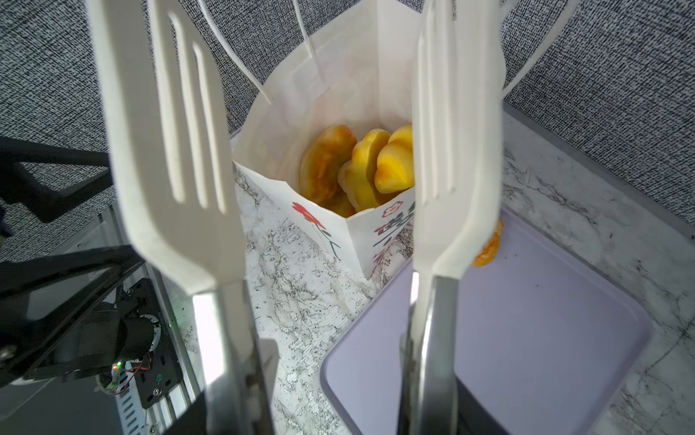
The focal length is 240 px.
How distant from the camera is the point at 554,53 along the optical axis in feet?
1.24

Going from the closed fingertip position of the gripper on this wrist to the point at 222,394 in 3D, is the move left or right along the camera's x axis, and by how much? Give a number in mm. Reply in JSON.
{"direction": "left", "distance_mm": 27}

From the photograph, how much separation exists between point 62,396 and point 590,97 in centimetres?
100.5

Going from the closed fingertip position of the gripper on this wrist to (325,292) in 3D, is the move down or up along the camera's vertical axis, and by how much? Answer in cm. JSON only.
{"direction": "down", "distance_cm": 7.8}

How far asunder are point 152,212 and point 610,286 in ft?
1.67

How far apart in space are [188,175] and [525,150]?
52.6 centimetres

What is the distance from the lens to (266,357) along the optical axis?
0.264 ft

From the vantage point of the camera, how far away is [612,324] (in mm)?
322

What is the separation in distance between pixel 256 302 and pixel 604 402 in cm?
49.3

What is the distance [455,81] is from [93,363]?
0.50m

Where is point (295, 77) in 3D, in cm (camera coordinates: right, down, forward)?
(-3.8, -10.9, 21.2)

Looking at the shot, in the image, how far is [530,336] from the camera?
0.33m

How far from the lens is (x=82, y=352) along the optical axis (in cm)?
31.7

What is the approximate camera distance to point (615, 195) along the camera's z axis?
375 mm

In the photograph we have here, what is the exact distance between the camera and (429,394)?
57mm

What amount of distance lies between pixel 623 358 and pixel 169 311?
27.46 inches

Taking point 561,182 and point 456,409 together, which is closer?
point 456,409

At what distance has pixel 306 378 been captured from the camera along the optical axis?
14.70 inches

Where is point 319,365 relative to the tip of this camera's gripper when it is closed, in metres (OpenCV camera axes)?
(-0.030, 0.172, 0.281)

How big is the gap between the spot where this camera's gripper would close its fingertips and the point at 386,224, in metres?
0.13

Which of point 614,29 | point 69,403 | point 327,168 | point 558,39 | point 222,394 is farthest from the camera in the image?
point 69,403

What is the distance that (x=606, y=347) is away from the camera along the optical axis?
0.32 m

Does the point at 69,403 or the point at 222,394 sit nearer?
the point at 222,394

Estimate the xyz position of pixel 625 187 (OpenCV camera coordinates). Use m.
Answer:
(0.445, -0.033, 0.376)

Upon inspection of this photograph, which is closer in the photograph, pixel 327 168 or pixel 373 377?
pixel 327 168

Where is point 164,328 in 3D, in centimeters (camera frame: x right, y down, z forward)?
(-31.6, 19.8, 44.1)

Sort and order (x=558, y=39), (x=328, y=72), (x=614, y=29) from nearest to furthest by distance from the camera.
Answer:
(x=328, y=72) → (x=614, y=29) → (x=558, y=39)
